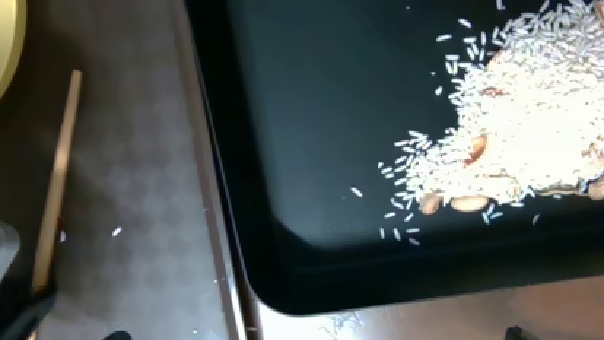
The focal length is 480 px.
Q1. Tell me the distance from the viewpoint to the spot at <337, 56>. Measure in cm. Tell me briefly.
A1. I'd say 24.6 centimeters.

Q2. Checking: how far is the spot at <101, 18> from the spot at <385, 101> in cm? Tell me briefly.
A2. ~15.8 centimeters

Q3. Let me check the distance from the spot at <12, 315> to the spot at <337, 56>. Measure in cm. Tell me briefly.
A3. The distance is about 21.8 centimeters.

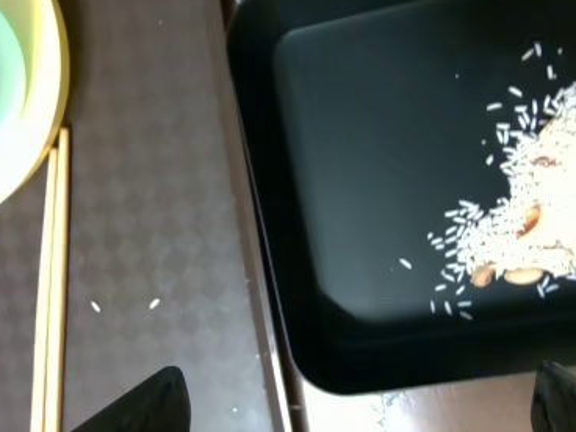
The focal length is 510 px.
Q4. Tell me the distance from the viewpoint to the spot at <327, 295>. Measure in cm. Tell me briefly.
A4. I'd say 26.9 centimeters.

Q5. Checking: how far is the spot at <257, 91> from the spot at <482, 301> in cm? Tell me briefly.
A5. ~15.4 centimeters

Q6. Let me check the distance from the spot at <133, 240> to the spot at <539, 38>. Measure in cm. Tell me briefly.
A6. The distance is about 23.3 centimeters.

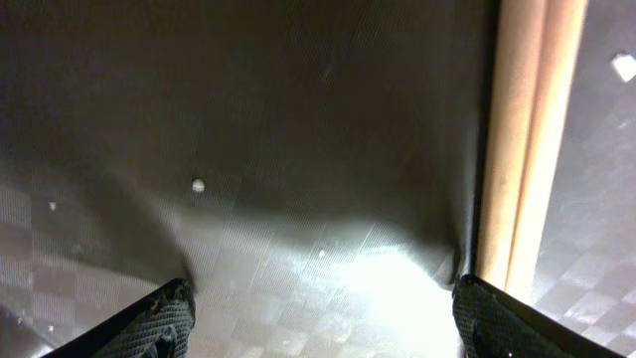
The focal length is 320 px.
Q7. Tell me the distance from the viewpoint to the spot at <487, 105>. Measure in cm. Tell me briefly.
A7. I'd say 7.4 centimeters.

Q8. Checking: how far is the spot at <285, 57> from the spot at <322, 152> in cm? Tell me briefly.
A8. ~2.4 centimeters

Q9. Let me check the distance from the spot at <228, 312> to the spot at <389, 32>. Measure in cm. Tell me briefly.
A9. The distance is about 9.4 centimeters.

